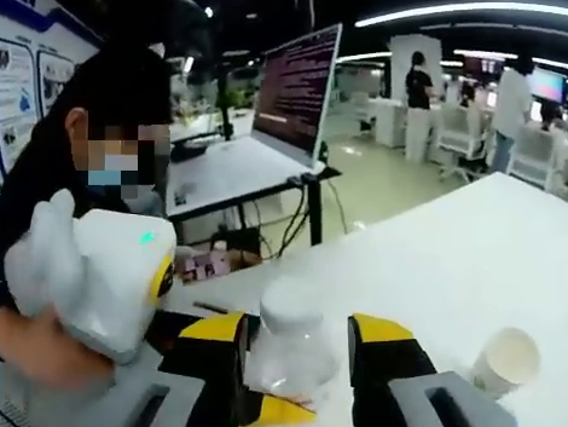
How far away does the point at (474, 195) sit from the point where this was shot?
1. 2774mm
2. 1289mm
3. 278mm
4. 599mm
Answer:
4
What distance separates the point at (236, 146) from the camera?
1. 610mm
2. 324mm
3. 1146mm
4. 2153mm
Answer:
1
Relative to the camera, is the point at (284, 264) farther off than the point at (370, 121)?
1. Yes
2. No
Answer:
2
